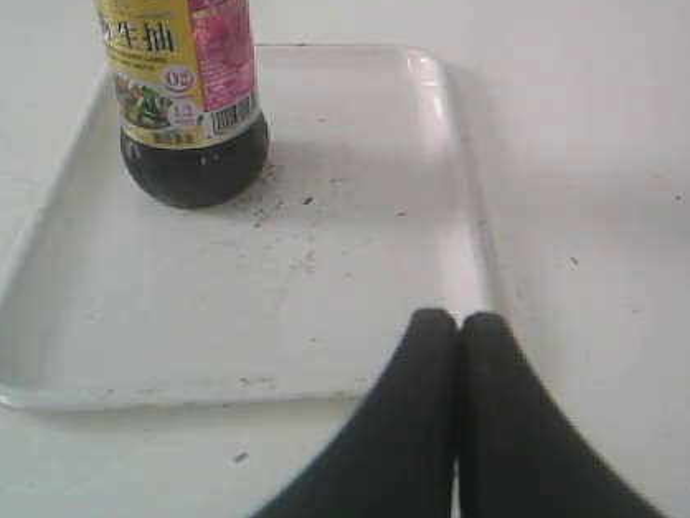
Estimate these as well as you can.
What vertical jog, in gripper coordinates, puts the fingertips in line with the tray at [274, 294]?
down by 10.3 centimeters

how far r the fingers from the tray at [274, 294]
23.8 centimeters

